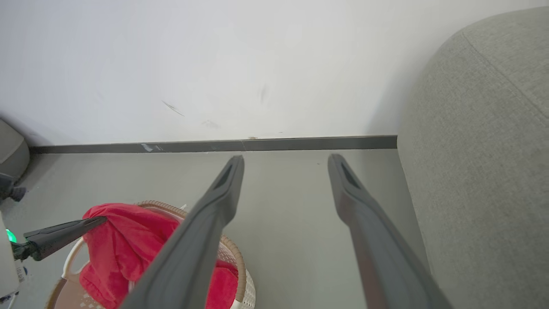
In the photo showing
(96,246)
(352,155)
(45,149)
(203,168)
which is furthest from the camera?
(45,149)

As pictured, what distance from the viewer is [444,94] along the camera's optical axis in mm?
244

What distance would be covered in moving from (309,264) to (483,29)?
1.408ft

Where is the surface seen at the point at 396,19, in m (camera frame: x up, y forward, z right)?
(0.203, 0.319, 0.189)

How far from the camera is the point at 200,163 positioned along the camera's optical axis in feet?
2.128

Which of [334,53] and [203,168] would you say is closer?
[334,53]

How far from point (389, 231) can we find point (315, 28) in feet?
1.218

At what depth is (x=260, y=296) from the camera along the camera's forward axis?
1.267 feet

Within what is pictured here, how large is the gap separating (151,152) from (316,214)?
23.53 inches

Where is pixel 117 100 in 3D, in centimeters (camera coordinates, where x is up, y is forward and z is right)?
(13.9, 57.3, -42.9)

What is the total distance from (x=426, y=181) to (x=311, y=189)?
0.269m

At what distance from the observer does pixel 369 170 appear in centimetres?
51.4

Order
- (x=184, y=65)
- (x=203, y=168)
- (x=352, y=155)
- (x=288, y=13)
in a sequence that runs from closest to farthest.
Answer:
(x=288, y=13) → (x=184, y=65) → (x=352, y=155) → (x=203, y=168)

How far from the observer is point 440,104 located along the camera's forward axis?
9.73 inches

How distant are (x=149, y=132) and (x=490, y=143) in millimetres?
756

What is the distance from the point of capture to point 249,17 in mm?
358

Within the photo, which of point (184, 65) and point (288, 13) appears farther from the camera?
point (184, 65)

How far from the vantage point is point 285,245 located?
437mm

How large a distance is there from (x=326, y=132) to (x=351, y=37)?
23.0cm

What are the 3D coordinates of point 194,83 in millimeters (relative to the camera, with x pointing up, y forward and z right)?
(157, 487, -183)

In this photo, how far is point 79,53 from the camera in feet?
1.548

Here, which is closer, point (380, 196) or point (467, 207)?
point (467, 207)

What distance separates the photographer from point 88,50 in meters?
0.464
